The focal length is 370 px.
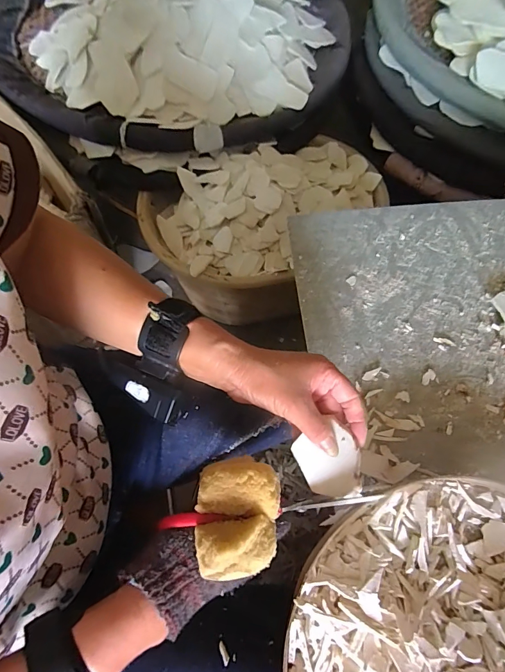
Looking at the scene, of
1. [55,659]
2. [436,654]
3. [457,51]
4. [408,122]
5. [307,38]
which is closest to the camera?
[55,659]

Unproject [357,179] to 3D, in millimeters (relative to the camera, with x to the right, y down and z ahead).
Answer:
(268, -380, 964)

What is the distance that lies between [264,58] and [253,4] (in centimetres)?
11.6

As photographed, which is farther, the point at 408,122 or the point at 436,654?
the point at 408,122

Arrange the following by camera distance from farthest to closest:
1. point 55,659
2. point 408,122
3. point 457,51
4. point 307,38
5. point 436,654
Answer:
point 307,38, point 408,122, point 457,51, point 436,654, point 55,659

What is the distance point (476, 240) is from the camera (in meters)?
0.491

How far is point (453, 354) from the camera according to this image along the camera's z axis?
41.6 cm

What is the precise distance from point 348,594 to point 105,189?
97.7cm

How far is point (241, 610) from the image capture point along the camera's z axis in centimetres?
36.0

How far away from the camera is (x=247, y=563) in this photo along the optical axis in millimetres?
231

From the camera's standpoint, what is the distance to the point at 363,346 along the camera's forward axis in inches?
16.97

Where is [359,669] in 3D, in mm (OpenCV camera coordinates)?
(87, 272, 257)

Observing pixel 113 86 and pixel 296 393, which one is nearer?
pixel 296 393

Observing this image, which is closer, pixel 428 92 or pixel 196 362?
pixel 196 362

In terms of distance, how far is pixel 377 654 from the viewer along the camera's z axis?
0.842 feet

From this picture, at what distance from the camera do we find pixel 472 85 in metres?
0.816

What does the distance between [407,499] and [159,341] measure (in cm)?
26.7

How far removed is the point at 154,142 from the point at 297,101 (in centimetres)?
34.8

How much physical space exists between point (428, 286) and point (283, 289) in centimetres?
38.5

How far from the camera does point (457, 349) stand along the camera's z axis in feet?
1.375

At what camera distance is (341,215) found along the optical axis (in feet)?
1.749

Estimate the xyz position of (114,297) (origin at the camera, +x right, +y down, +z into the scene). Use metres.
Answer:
(-0.107, -0.027, 0.310)

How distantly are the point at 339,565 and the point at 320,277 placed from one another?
0.334 m
